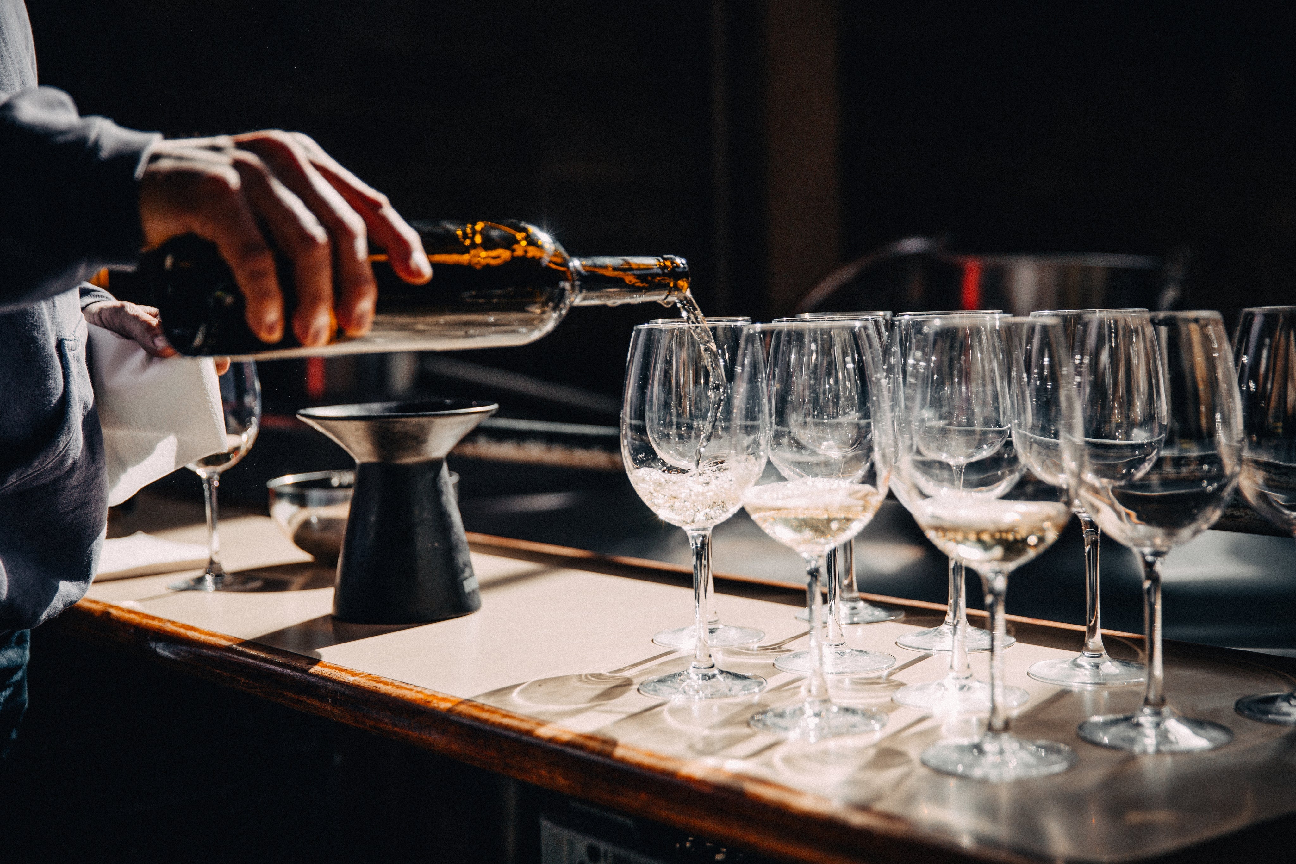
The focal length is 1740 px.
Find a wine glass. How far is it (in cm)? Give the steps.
Location: (1007, 514)
Opposite edges: (984, 316), (1000, 779)
Apparent span = √((1000 − 984)² + (779 − 316)²) = 463 px
Physical span ≈ 21.8 cm
Depth = focal length × physical span / apparent span = 1740 × 21.8 / 463 = 81.9 cm
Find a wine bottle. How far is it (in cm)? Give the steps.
Location: (406, 315)
Opposite edges: (115, 294), (686, 279)
Apparent span = √((686 − 115)² + (294 − 279)²) = 571 px
Physical span ≈ 28.5 cm
Depth = focal length × physical span / apparent span = 1740 × 28.5 / 571 = 86.8 cm
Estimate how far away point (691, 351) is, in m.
0.91
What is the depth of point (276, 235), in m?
0.75
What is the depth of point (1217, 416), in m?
0.78
